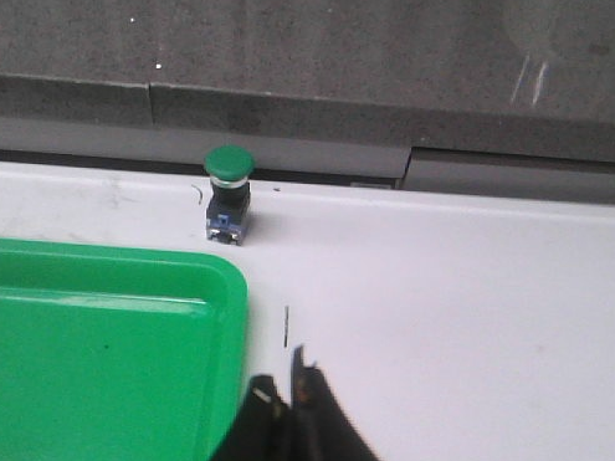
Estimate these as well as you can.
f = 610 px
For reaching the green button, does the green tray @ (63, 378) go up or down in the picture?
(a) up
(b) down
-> a
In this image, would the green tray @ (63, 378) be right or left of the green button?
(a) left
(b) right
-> a
